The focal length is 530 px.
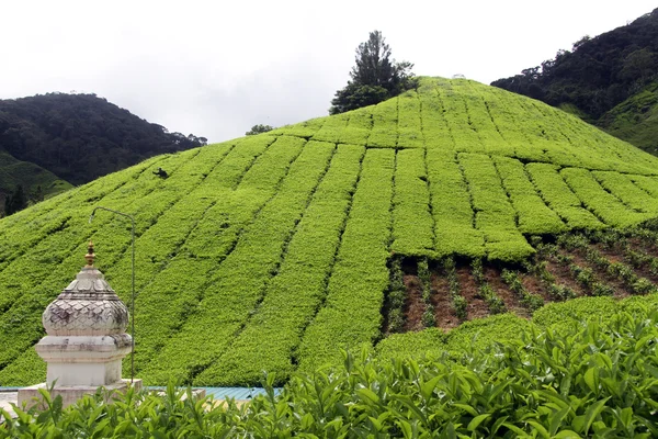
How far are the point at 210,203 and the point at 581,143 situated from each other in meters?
20.3

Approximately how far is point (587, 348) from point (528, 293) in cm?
975

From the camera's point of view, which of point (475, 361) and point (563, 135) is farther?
point (563, 135)

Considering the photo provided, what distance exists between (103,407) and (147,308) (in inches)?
381

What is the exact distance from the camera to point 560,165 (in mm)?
22547

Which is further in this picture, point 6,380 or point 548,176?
point 548,176

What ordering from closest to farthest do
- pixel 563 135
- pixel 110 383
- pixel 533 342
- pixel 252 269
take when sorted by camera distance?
pixel 533 342, pixel 110 383, pixel 252 269, pixel 563 135

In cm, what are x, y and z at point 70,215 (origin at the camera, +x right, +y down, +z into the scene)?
(-860, -13, 1773)

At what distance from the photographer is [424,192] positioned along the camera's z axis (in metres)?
18.9

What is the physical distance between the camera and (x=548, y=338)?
141 inches

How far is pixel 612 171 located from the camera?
2227cm

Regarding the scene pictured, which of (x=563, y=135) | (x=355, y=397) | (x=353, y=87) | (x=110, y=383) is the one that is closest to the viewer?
(x=355, y=397)

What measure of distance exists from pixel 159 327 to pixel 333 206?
7.15 m

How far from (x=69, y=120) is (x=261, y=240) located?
2297 inches

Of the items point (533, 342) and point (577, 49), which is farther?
point (577, 49)

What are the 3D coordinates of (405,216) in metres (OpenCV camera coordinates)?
(2.38, -0.09, 16.64)

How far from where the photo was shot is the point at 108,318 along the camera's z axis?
6.40 metres

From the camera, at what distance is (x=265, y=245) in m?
14.9

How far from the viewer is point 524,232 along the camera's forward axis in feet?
51.7

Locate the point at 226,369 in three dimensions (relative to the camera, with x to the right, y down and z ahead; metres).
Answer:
(-2.01, 2.93, 10.42)

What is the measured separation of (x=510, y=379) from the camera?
2.83m

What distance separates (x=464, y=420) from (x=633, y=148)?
108 feet

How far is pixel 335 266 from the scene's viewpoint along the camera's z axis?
45.7 ft
